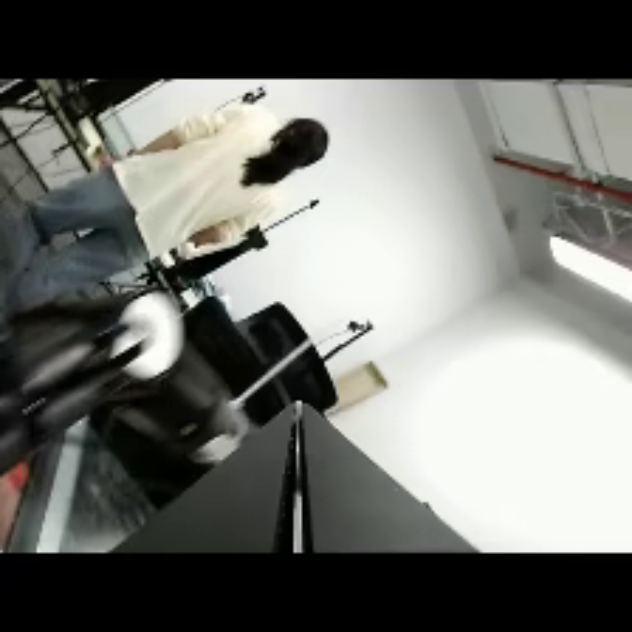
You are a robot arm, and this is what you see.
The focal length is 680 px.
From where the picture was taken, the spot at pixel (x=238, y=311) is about four hundred forty centimetres away.
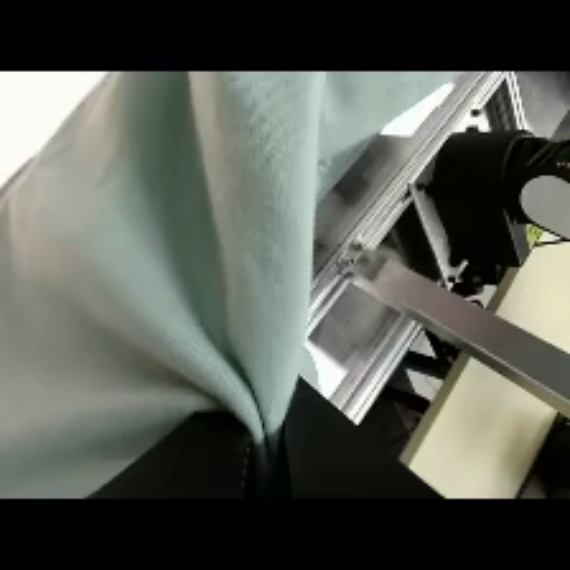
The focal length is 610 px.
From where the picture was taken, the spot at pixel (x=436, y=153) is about sixty centimetres away.
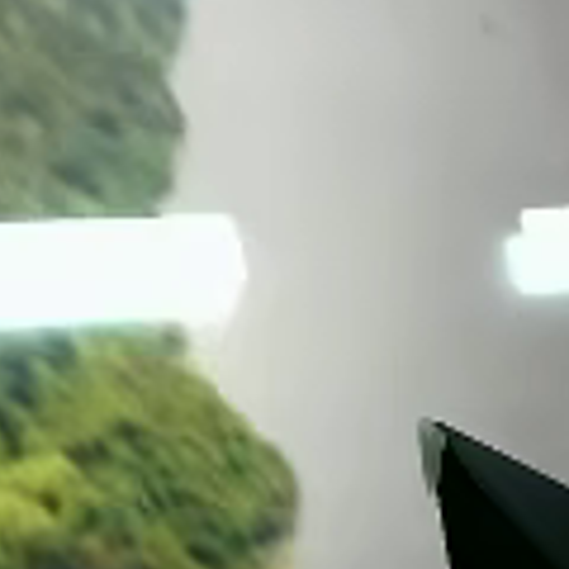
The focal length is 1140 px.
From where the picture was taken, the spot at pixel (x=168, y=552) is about thirty-six centimetres away.
